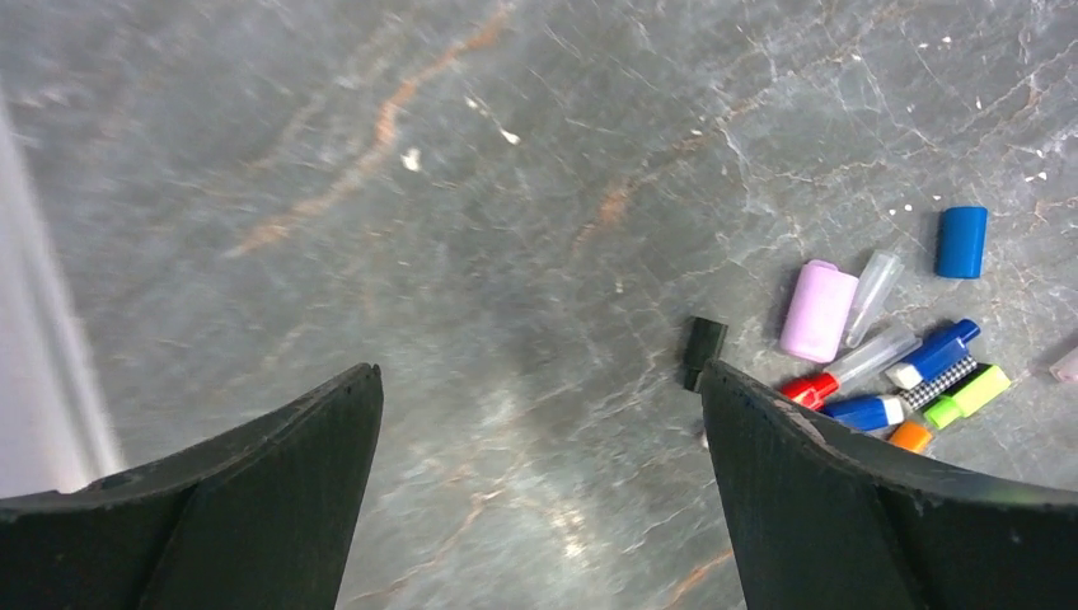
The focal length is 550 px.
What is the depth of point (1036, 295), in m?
0.247
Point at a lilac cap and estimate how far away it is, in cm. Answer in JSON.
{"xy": [816, 311], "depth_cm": 23.4}
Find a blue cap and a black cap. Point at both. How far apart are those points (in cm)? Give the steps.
Blue cap: at (962, 243), depth ~ 23.6 cm
Black cap: at (701, 347), depth ~ 24.5 cm
Offset across the image ~ 12.1 cm
Depth offset = 24.5 - 23.6 = 0.9 cm
Distance = sqrt(offset across the image**2 + depth offset**2) = sqrt(12.1**2 + 0.9**2) = 12.1 cm
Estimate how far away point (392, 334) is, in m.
0.259
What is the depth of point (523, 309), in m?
0.256
